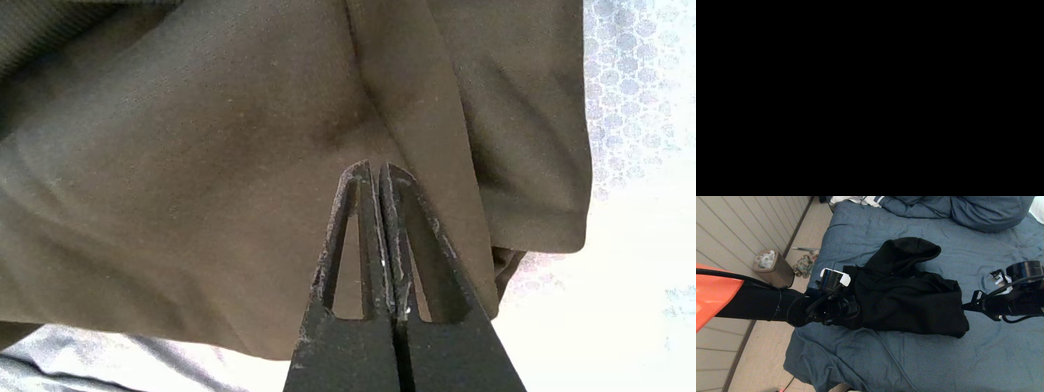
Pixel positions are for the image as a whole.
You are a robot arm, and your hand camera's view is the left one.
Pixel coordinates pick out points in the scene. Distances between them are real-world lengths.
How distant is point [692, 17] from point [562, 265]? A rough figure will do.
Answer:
11 centimeters.
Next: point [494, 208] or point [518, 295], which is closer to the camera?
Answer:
Point [494, 208].
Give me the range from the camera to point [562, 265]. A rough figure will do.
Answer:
21 centimeters.
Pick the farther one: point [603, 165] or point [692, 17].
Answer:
Point [603, 165].
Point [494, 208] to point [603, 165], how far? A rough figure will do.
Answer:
6 centimeters.
